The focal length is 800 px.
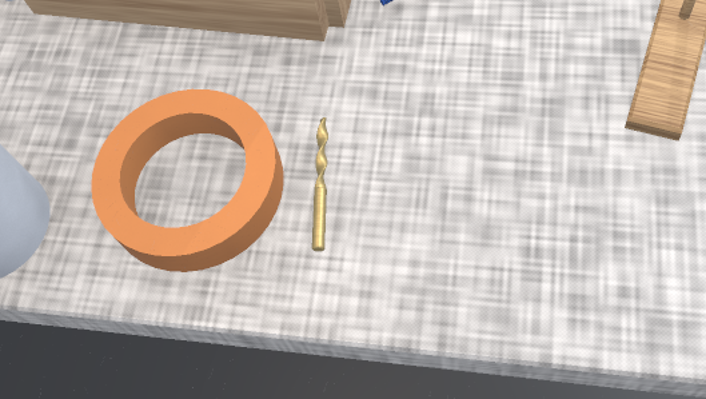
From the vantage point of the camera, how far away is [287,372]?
3.616 feet

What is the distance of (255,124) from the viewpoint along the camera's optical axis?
47.4 centimetres

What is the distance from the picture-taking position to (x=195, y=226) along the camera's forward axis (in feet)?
1.472

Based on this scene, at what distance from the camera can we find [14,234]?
45.9 centimetres

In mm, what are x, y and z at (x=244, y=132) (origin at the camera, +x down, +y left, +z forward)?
(-39, 64, 472)

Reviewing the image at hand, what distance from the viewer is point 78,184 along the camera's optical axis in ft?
1.638

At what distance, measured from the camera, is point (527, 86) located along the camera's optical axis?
1.609ft

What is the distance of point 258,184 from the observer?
45.6 centimetres

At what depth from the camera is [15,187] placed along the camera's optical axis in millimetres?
453

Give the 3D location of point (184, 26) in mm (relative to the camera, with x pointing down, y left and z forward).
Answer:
(-117, 113, 539)

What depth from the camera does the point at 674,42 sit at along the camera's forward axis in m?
0.477

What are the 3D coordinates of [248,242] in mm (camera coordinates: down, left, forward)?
(25, 60, 462)
